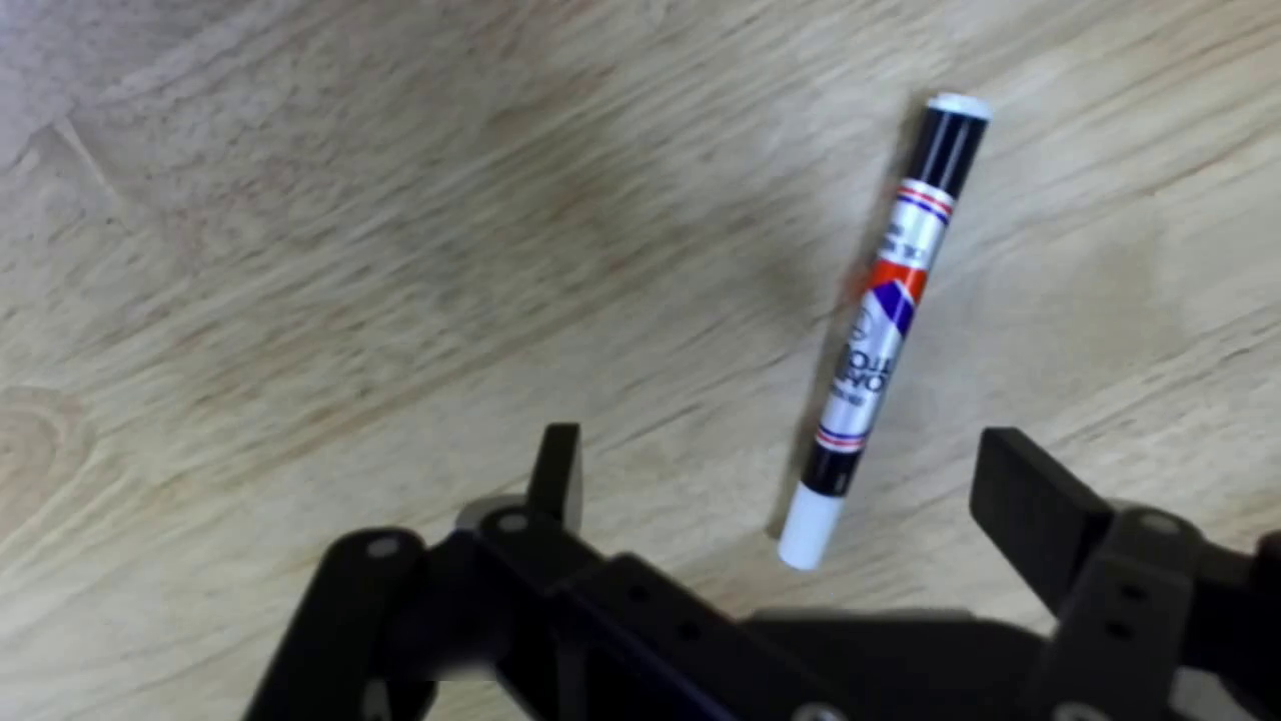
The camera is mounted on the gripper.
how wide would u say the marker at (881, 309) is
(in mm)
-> 14 mm
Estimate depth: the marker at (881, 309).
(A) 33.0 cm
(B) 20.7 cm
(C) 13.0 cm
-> B
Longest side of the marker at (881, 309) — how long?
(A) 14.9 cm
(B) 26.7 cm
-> A
